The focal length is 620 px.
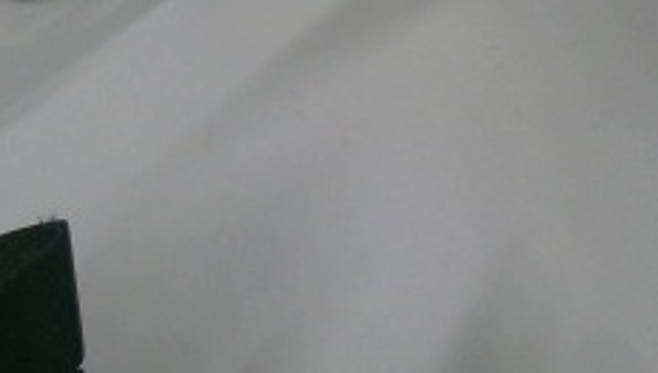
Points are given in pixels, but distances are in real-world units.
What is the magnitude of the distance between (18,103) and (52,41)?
28 mm

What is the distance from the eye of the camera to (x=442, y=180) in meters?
0.18

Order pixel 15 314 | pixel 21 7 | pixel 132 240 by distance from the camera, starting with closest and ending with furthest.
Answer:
pixel 15 314 → pixel 132 240 → pixel 21 7

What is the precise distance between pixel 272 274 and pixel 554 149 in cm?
9.8

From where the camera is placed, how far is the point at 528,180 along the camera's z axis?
0.18 meters

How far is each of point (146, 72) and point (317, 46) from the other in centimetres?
5.6

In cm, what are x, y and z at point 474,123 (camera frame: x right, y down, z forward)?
(4.5, -1.9, 19.4)

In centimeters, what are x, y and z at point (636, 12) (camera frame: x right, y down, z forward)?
(12.0, -6.8, 24.3)

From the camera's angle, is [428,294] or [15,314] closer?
[15,314]

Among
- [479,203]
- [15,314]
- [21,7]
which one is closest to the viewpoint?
[15,314]

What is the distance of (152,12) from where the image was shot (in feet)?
0.68

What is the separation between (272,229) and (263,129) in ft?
0.11

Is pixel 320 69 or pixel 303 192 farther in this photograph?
pixel 320 69

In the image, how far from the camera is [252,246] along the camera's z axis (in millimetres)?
156

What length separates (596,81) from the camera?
214 millimetres

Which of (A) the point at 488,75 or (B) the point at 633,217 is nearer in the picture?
(B) the point at 633,217

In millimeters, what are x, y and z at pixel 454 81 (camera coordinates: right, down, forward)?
(41, -35, 205)

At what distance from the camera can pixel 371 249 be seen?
0.526 ft

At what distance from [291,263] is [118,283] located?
0.04 m

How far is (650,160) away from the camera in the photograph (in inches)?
7.63

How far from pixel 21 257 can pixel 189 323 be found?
72 mm

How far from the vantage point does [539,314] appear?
0.15m

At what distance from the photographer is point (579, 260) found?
167mm
